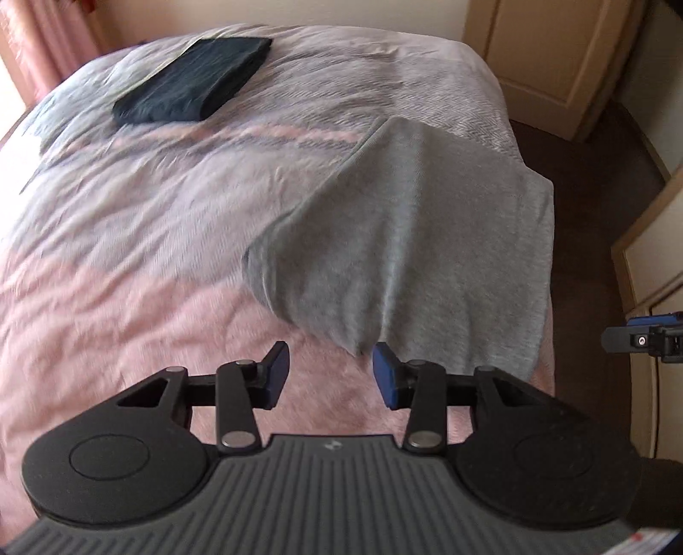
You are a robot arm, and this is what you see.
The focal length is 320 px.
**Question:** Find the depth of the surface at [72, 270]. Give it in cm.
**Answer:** 34.5 cm.

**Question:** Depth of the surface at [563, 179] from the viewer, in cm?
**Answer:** 121.6 cm.

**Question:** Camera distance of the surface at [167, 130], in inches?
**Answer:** 18.3 in.

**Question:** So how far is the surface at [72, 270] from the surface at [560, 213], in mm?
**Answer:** 1608 mm.

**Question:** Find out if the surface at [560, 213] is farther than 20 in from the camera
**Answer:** Yep.

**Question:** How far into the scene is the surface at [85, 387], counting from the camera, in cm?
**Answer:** 27.6 cm.

